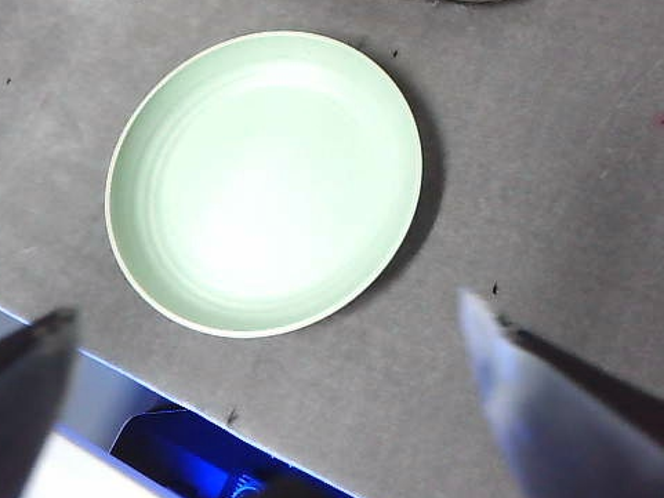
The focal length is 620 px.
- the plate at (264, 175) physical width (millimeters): 197
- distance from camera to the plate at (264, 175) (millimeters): 395
